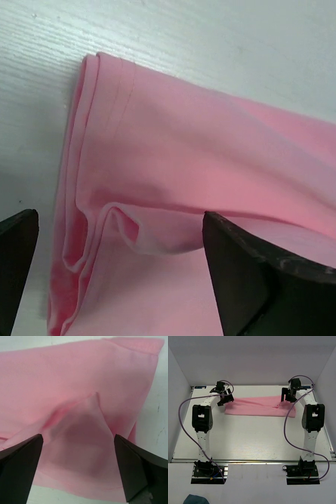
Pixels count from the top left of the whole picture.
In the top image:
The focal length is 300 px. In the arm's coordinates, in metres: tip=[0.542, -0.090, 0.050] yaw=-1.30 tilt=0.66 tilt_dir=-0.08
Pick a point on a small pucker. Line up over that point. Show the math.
Small pucker: at (129, 228)
Going straight down, the gripper lands at: (111, 205)
Offset right in the picture ≈ 0.009 m
Offset up in the picture ≈ -0.013 m
Picture right, in the arm's axes = (cos(yaw), sin(yaw)) = (cos(-1.30), sin(-1.30)) = (0.267, -0.964)
Picture up, in the arm's axes = (-sin(yaw), cos(yaw)) = (0.964, 0.267)
Move = offset right · picture right + offset up · picture up = 0.009 · (0.267, -0.964) + (-0.013) · (0.964, 0.267) = (-0.010, -0.012) m
Goal = tip + move = (0.542, -0.090) + (-0.010, -0.012) = (0.532, -0.102) m
Length of the move = √((-0.010)² + (-0.012)²) = 0.016 m
Lined up before moving (within 0.02 m)? 0.016 < 0.02, so yes
